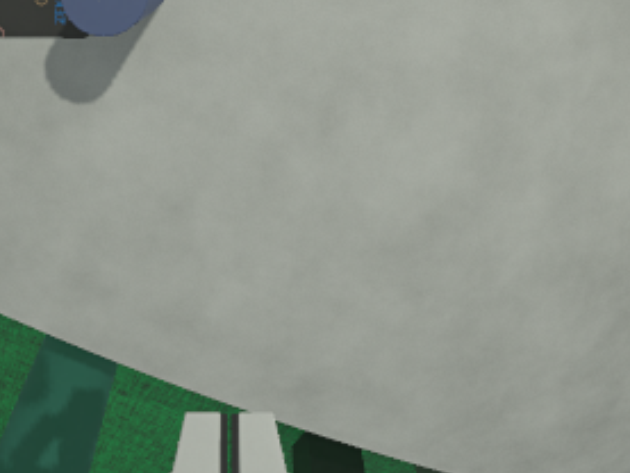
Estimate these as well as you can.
**Work out how much farther the spot at pixel (558, 369) lies from the camera than the spot at pixel (98, 276) does.**
6.8 cm

**Work out how much farther the spot at pixel (367, 303) lies from the camera than the spot at pixel (424, 53) does.**
6.3 cm

**Work out how much farther the spot at pixel (567, 412) lies from the camera than the spot at pixel (553, 230) does.**
7.7 cm

**how far between the spot at pixel (567, 412) and the spot at pixel (553, 230)**
15.9 cm

**Camera distance of the spot at pixel (315, 5)?**
23.4 cm

**what is distance between the spot at pixel (424, 53) and the spot at pixel (558, 369)**
22.9 cm

